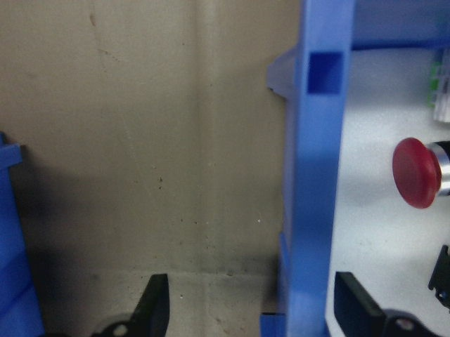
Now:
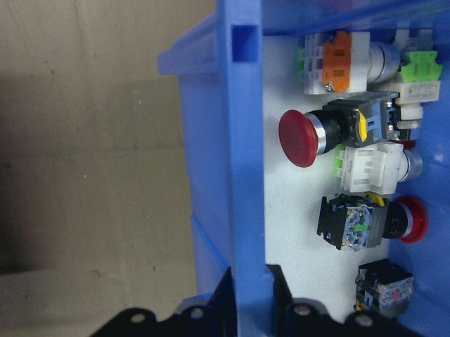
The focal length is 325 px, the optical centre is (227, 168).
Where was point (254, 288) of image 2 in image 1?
moved
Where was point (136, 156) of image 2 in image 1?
[245, 283]
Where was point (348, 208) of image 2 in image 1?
out of view
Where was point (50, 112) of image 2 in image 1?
[151, 227]
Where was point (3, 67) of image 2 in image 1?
[102, 174]
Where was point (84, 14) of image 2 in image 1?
[207, 120]
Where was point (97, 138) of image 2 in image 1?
[201, 260]
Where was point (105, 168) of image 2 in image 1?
[205, 293]
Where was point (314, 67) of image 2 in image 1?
moved
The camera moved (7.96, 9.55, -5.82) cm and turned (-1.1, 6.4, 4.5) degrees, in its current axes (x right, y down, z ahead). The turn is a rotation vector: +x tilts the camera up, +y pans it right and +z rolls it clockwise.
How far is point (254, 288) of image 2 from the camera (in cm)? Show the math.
Same point in image 1: it moved, so can't triangulate
Estimated depth ≈ 11.9 cm
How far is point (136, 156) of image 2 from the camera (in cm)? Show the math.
Same point in image 1: (245, 283)
Lens distortion: small
Without the rotation = (245, 283) rotated by (1.1, -6.4, -4.5) degrees = (217, 276)
Parallax in y = 276 - 156 = 120 px
Pixels from centre = 276 - 168 = 108 px
Depth = (focal length × move down - pixels from centre × move ahead) / parallax = (325 × 9.55 - 108 × (-5.82)) / 120 = (3103.75 - (-628.56)) / 120 = 3732.31 / 120 = 31.1 cm
